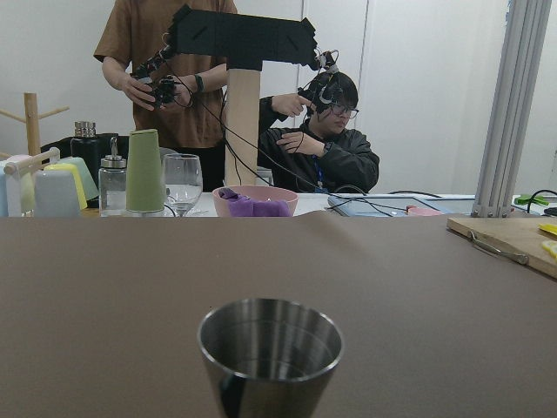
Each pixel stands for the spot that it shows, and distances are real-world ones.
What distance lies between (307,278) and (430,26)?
276.7 centimetres

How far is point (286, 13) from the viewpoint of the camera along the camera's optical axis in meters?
2.454

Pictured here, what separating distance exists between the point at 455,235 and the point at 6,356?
0.615 metres

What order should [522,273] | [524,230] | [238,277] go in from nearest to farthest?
[238,277], [522,273], [524,230]

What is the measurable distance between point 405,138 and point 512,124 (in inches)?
87.78

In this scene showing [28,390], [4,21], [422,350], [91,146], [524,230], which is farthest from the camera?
[4,21]

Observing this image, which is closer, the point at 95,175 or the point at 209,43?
the point at 95,175

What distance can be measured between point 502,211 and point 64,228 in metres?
0.751

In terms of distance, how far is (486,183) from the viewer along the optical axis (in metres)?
0.748

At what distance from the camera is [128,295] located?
39.7cm

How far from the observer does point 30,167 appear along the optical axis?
721 mm

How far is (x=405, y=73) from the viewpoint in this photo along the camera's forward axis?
273.8 cm

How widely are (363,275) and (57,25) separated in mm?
2399

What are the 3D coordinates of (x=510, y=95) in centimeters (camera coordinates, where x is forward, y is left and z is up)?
(70.2, -40.2, 20.2)

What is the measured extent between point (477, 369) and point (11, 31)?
8.635 ft

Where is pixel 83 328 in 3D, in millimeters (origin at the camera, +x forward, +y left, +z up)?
(337, 163, -98)

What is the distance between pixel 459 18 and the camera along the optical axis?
273.6 centimetres

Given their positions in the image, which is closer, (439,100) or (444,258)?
(444,258)

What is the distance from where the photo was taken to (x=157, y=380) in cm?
28.0

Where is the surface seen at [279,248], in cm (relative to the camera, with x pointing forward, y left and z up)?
(55.3, -0.1, -5.1)

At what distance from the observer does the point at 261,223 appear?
663mm

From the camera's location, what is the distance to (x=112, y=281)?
0.425 meters

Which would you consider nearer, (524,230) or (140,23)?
(524,230)
